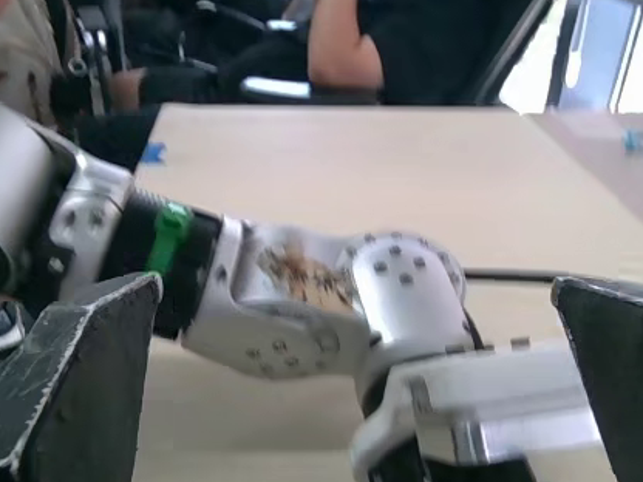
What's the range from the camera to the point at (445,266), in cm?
I'd estimate 26.4 cm.
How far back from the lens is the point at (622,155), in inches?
22.4 in, roughly.
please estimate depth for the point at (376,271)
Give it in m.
Its depth is about 0.255 m.
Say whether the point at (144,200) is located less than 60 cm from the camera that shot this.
yes
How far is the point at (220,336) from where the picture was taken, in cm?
Close to 24.9 cm.
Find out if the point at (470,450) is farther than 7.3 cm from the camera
yes
